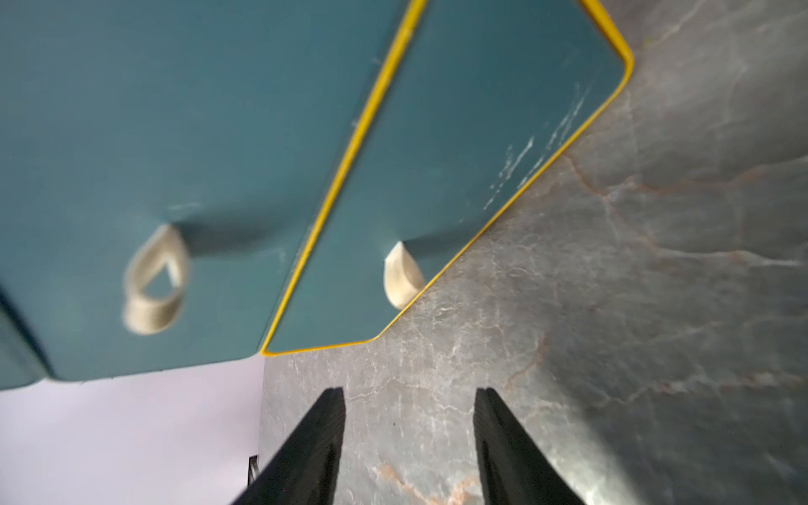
[INFO] the drawer at x=511, y=72 vs the whitish handle at x=150, y=314 nearest fingers: the whitish handle
